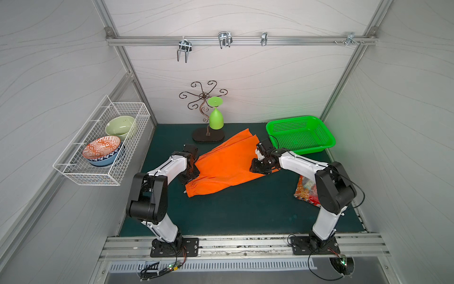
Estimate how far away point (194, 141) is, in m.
1.135
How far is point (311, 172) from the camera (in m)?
0.544
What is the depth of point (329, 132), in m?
1.075
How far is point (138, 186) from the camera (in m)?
0.481
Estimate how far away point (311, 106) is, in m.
1.159
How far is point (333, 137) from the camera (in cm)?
106.2
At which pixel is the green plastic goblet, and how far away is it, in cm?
(216, 122), 94.0 cm
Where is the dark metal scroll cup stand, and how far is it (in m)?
(208, 134), 1.150 m
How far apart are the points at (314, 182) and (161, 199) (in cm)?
44.3
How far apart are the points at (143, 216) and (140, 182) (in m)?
0.091
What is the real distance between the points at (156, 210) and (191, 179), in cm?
38.2
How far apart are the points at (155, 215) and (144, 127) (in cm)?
44.5
